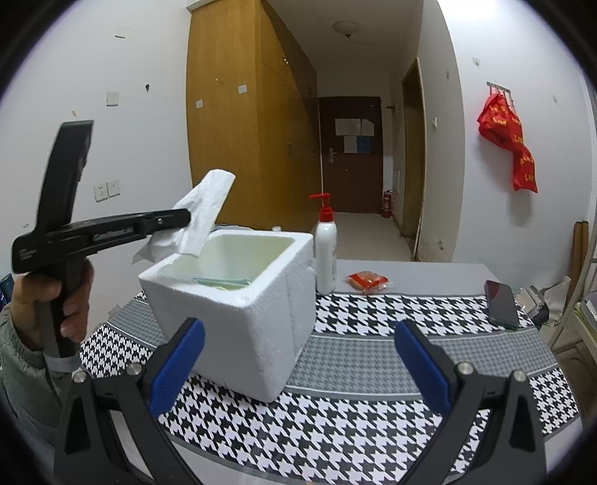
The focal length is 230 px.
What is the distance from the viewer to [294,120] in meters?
2.058

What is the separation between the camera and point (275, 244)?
0.331 m

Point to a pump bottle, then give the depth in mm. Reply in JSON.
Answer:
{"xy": [325, 254], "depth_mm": 430}

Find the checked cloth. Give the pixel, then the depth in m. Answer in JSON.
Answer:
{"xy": [373, 410], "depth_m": 0.222}

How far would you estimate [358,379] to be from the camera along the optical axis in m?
0.271

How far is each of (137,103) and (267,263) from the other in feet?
4.667

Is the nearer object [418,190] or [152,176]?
[152,176]

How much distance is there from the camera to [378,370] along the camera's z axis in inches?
11.04

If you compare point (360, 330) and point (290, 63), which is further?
point (290, 63)

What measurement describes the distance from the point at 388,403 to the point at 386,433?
0.044m

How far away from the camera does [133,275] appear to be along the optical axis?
1.095 metres

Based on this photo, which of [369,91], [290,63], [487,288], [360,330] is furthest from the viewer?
[369,91]

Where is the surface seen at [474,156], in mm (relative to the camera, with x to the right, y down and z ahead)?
(1017, -565, 948)

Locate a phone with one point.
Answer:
[502,304]

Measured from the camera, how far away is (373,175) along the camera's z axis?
3572 mm

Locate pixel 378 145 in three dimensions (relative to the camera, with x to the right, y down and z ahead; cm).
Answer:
(132.0, -179.9, 333.5)

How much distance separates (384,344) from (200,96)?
1.818 meters

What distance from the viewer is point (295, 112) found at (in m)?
2.067

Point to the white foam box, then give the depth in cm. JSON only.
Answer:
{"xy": [261, 317], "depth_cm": 19.5}

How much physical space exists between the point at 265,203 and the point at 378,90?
3136mm

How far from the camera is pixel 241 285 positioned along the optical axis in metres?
0.344
